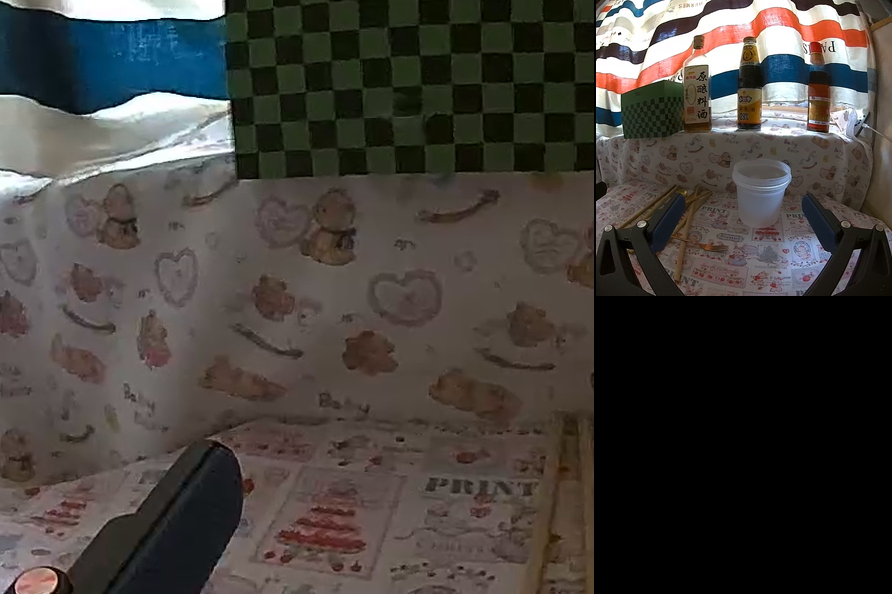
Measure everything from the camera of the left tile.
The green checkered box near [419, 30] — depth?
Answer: 0.256 meters
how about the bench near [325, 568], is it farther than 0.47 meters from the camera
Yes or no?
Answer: no
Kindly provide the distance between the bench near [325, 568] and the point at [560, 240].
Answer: 0.184 meters
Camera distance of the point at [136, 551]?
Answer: 0.083 meters
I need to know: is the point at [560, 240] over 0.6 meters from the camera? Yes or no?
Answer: no
